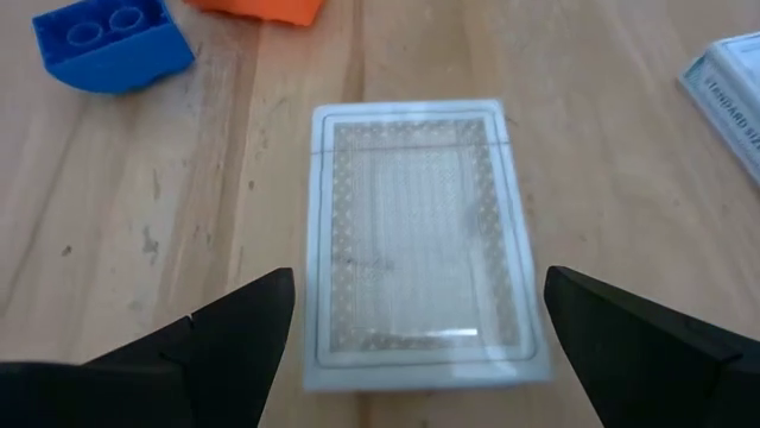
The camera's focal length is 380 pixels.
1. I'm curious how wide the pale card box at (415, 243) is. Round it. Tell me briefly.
6 centimeters wide.
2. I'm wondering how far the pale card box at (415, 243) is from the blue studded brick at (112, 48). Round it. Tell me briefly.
Approximately 13 centimeters.
